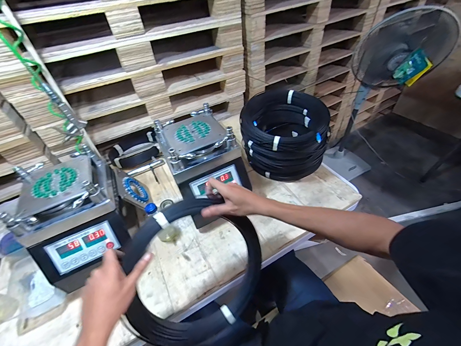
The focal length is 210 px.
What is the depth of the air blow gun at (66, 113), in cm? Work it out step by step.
Opposite edges: (43, 82), (69, 139)
True size: about 19.6 cm
Apparent size = sqrt((69 - 43)^2 + (139 - 82)^2) = 63 px
Distance from the camera = focal length * true size / apparent size = 210 * 19.6 / 63 = 65.3 cm
